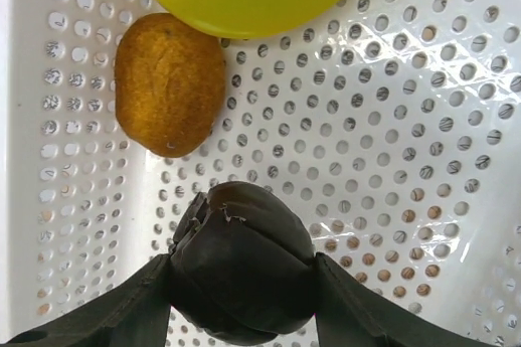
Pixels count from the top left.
[request] In a re-render with exponential distance fog, which would show stronger contrast, the yellow fruit at pixel (170, 64) or the purple eggplant?
[reply] The purple eggplant
[request] If the picture were mirrored top-to-bottom, would the yellow fruit at pixel (170, 64) then sit nearer the bottom edge than the purple eggplant?
[reply] Yes
[request] Trimming the image from the bottom edge upward, which of the yellow fruit at pixel (170, 64) or the purple eggplant stays visible longer?
[reply] The yellow fruit
[request] Would lifting the white basket at pixel (402, 118) straight up in the picture leave it on the left side of the image?
[reply] No
